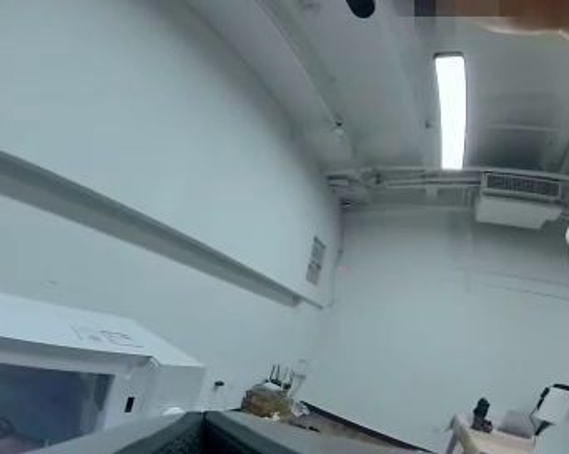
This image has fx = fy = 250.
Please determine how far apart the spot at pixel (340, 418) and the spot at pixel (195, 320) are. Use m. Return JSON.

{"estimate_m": 2.46}

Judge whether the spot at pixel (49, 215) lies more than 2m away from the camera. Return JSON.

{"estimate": false}

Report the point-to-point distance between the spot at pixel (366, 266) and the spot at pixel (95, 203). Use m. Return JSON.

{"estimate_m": 3.23}

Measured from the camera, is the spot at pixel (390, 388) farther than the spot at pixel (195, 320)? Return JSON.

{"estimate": true}

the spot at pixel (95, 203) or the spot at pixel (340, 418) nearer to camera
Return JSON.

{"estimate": "spot at pixel (95, 203)"}

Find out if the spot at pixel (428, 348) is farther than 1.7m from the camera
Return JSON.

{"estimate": true}

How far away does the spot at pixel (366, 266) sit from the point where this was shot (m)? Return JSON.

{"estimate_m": 3.48}

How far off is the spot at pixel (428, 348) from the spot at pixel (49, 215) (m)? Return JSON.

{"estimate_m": 3.74}

